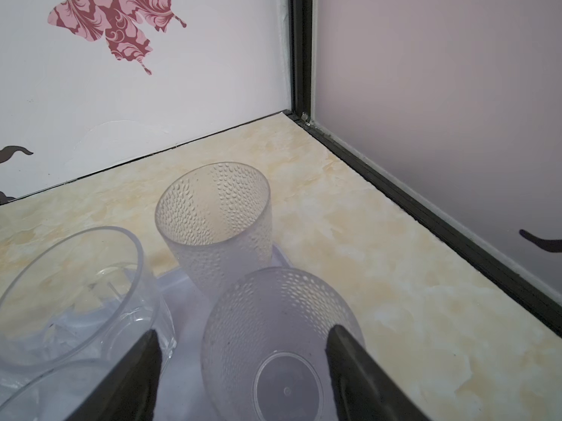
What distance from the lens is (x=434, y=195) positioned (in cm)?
34.4

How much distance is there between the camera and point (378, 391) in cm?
7.0

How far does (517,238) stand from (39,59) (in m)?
0.619

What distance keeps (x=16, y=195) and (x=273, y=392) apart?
0.512 meters

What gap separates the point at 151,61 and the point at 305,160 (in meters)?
0.297

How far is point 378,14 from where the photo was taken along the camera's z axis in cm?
31.9

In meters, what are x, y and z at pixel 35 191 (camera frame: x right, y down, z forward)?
(-0.432, -0.031, 0.386)

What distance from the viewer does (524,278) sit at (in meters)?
0.282

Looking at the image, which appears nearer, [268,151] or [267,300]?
[267,300]

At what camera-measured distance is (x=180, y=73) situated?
408 millimetres

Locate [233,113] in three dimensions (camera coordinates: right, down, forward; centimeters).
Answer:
(-9.7, -17.9, 48.2)

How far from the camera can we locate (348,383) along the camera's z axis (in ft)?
0.279

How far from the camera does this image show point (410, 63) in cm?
30.8

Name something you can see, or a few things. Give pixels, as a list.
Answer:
- dimpled clear tumbler (283, 306)
- smooth clear glass (67, 294)

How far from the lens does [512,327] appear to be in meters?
0.204

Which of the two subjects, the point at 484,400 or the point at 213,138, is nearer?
the point at 484,400

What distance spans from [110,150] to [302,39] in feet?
1.274

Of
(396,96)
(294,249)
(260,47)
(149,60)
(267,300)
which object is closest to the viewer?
(267,300)
